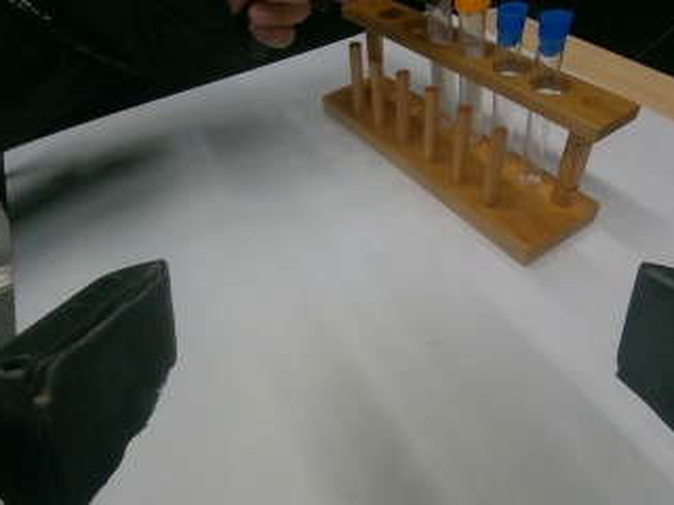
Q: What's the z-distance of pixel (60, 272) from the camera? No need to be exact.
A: 13 inches
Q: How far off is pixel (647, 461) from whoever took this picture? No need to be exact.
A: 8 inches
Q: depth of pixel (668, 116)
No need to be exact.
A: 16 inches
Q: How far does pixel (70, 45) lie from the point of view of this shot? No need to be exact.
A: 12 inches
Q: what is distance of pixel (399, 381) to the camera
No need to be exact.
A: 9 inches
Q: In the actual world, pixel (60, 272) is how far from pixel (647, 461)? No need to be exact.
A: 14 inches
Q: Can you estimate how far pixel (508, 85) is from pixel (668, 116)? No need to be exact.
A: 9 inches
